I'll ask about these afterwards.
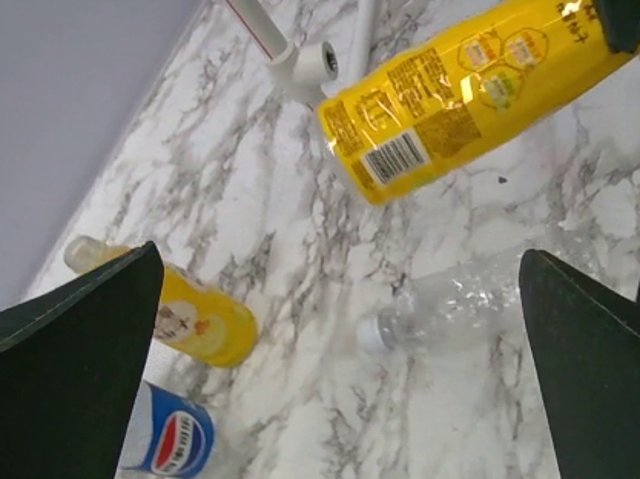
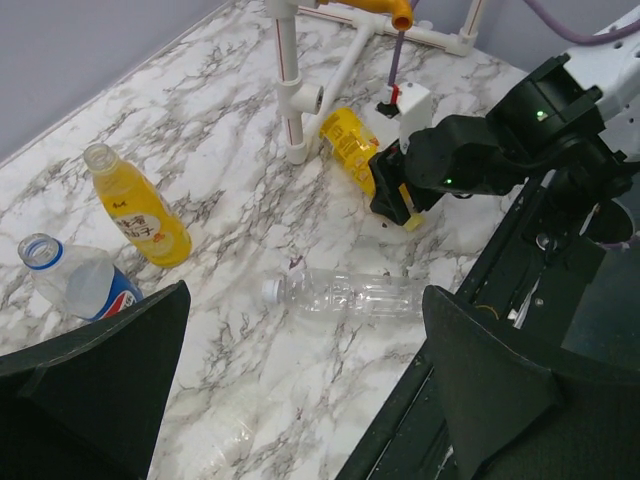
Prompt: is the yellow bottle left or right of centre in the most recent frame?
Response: left

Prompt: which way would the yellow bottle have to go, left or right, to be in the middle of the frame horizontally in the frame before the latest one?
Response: left

